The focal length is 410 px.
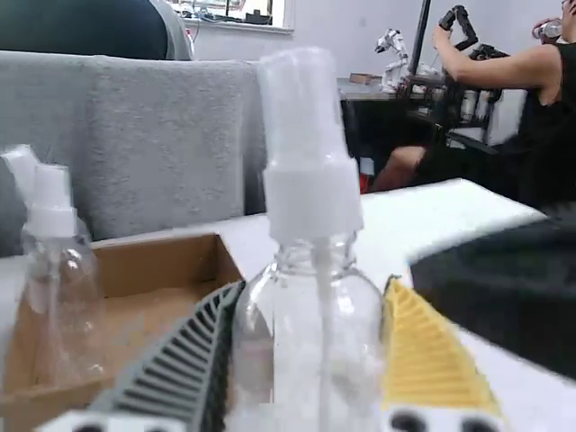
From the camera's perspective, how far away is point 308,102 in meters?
0.09

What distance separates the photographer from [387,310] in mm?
108

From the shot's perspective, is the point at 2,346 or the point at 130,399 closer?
the point at 130,399

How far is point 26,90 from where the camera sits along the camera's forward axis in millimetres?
394

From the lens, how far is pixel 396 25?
2757mm

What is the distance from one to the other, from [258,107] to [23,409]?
415 millimetres

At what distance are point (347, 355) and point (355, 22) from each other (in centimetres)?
289.9

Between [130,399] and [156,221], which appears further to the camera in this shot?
[156,221]

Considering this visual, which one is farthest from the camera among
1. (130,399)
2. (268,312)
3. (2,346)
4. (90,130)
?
(90,130)

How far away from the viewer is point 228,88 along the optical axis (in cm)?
49.4

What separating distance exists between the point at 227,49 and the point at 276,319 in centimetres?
260.1

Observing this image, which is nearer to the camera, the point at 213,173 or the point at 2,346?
the point at 2,346

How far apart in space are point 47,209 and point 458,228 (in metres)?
0.52

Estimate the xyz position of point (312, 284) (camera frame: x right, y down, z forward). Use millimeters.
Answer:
(6, 16, 97)

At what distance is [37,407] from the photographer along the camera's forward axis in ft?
0.71

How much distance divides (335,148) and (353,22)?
9.430 ft

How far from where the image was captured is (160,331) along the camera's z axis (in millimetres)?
341

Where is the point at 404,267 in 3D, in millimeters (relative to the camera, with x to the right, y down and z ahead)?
(134, 58, 471)

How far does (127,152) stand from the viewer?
1.460 ft

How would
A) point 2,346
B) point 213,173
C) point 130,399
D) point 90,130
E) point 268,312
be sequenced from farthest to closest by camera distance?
point 213,173
point 90,130
point 2,346
point 268,312
point 130,399

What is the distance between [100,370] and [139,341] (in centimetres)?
3.7

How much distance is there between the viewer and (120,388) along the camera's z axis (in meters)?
0.08

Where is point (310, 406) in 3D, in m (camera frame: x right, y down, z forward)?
(0.005, 0.045, 0.098)
